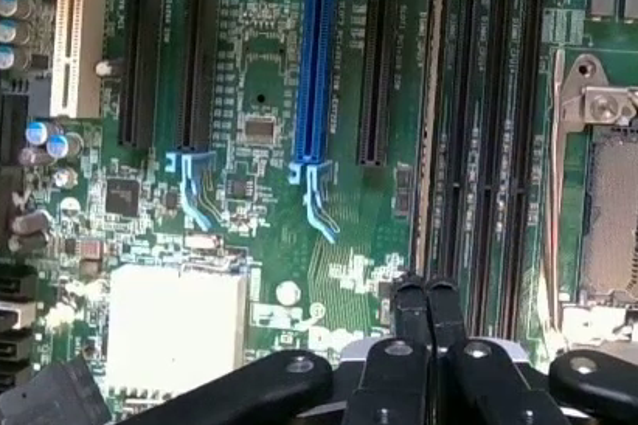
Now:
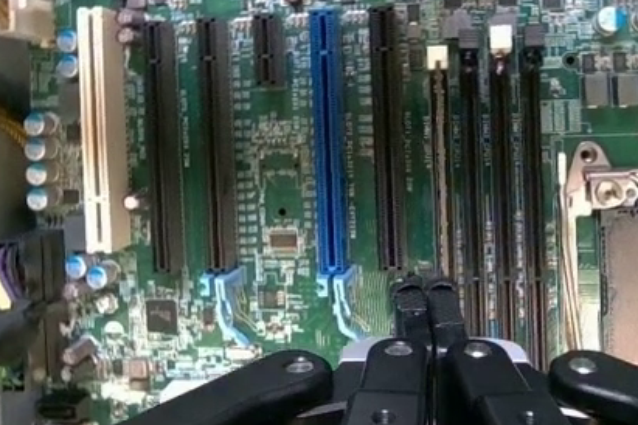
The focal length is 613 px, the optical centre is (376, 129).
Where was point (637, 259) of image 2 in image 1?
[625, 182]
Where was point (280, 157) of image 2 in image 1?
[265, 41]
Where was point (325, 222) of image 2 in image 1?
[305, 110]
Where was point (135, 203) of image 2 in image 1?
[107, 70]
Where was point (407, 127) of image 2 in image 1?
[402, 22]
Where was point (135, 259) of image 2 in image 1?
[101, 134]
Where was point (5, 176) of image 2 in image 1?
out of view
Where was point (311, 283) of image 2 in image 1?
[283, 174]
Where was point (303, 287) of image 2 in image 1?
[274, 180]
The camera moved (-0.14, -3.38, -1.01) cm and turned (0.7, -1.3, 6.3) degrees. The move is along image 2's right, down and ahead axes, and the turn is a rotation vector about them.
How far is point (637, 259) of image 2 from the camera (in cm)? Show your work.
In image 1: (625, 182)
Lens distortion: small
With the camera's turn undone = (625, 182) rotated by (-0.7, 1.3, -6.3) degrees = (646, 161)
Shift in y = 161 - 259 = -98 px
Pixels from centre = 161 - 129 = 32 px
Depth = (focal length * move down - pixels from centre * move ahead) / shift = (613 * (-3.38) - 32 * (-1.01)) / (-98) = (-2071.94 - (-32.32)) / (-98) = -2039.62 / (-98) = 20.8 cm
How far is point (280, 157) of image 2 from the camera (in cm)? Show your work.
In image 1: (265, 41)
Lens distortion: small
With the camera's turn undone = (265, 41) rotated by (-0.7, 1.3, -6.3) degrees = (271, 61)
Shift in y = 61 - 157 = -96 px
Pixels from centre = 61 - 129 = -68 px
Depth = (focal length * move down - pixels from centre * move ahead) / shift = (613 * (-3.38) - (-68) * (-1.01)) / (-96) = (-2071.94 - 68.68) / (-96) = -2140.62 / (-96) = 22.3 cm
